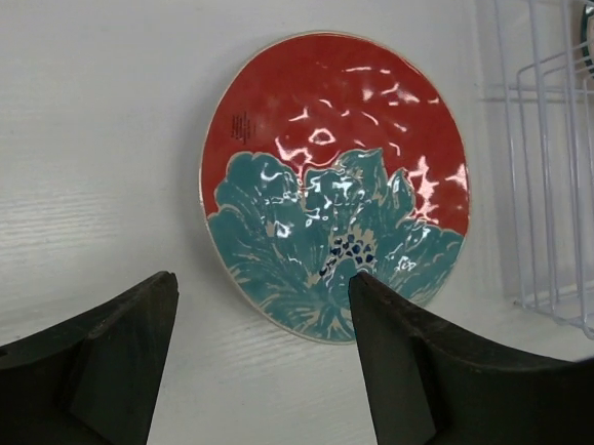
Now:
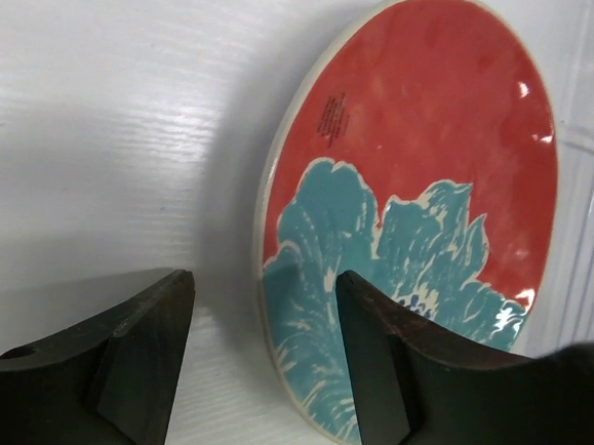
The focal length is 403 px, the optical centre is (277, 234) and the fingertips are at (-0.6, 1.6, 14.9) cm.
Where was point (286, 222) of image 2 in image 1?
[222, 193]
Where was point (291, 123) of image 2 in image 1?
[207, 135]
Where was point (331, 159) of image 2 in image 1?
[249, 151]
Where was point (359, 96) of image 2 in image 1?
[259, 109]
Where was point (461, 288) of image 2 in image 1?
[396, 226]
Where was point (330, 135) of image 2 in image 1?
[243, 137]
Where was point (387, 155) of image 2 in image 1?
[295, 141]
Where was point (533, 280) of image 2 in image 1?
[463, 208]
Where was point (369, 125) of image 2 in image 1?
[274, 125]
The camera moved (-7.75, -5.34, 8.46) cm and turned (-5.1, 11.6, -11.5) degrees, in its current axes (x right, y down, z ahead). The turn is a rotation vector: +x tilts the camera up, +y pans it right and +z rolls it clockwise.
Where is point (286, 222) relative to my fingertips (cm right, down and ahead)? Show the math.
Same point in image 1: (222, 193)
Lens distortion: small
With the camera's turn undone = (222, 193) rotated by (5.1, -11.6, 11.5) degrees = (148, 134)
Shift in x = 148 - 286 = -138 px
Pixels from centre = 148 - 277 = -129 px
Depth = (focal length * move right - pixels from centre * move ahead) / shift = (403 * (-7.75) - (-129) * 8.46) / (-138) = (-3123.25 - (-1091.34)) / (-138) = -2031.91 / (-138) = 14.7 cm
Right of the camera = (x - centre x) * depth / focal length = (286 - 277) * 14.7 / 403 = 0.3 cm
Down from the camera = (y - centre y) * depth / focal length = (222 - 234) * 14.7 / 403 = -0.4 cm
From the fingertips = (right, down, depth) - fingertips = (0.3, -0.4, 14.7) - (-0.6, 1.6, 14.9) = (0.9, -2.0, -0.2) cm
If I closed now, would that point be between the fingertips? maybe
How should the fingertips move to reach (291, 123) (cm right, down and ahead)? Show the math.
Same point in image 1: (207, 135)
Lens distortion: small
With the camera's turn undone = (207, 135) rotated by (5.1, -11.6, 11.5) degrees = (143, 68)
Shift in x = 143 - 291 = -148 px
Pixels from centre = 143 - 277 = -134 px
Depth = (focal length * move right - pixels from centre * move ahead) / shift = (403 * (-7.75) - (-134) * 8.46) / (-148) = (-3123.25 - (-1133.64)) / (-148) = -1989.61 / (-148) = 13.4 cm
Right of the camera = (x - centre x) * depth / focal length = (291 - 277) * 13.4 / 403 = 0.5 cm
Down from the camera = (y - centre y) * depth / focal length = (123 - 234) * 13.4 / 403 = -3.7 cm
From the fingertips = (right, down, depth) - fingertips = (0.5, -3.7, 13.4) - (-0.6, 1.6, 14.9) = (1.1, -5.3, -1.5) cm
If I closed now, would that point be between the fingertips? no
